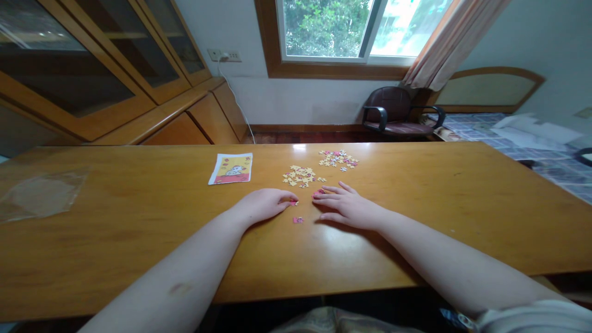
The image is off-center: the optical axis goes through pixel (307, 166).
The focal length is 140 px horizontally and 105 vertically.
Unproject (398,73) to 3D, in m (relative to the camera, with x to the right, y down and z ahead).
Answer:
(0.861, -1.165, 1.365)

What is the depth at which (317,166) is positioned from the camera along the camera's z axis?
1.497 feet

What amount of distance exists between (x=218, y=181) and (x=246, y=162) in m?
0.107

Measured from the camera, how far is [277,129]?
1.821m

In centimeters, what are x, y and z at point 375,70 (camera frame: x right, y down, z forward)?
(62.0, -117.2, 132.2)

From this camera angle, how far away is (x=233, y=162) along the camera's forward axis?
0.460 metres

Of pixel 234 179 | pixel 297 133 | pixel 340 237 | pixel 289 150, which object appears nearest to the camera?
pixel 340 237

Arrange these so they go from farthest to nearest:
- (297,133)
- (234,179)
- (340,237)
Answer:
(297,133) > (234,179) > (340,237)

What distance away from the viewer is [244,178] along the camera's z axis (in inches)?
16.24

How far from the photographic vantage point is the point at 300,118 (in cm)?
181.1

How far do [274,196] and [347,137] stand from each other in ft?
5.706

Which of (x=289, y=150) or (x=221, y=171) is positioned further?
(x=289, y=150)

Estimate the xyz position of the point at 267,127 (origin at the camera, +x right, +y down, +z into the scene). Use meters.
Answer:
(-0.510, -0.644, 1.814)

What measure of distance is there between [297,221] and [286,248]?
6.8 centimetres

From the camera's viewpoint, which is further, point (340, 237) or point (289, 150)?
point (289, 150)

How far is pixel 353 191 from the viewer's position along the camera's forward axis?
336mm

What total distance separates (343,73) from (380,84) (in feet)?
1.403

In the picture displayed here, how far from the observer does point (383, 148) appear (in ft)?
1.803

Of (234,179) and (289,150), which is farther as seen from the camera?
(289,150)

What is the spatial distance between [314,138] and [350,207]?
5.431 ft

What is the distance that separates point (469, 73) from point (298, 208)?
2.116 meters

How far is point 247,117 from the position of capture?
1.645 meters

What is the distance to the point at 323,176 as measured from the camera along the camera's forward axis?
42.4 cm
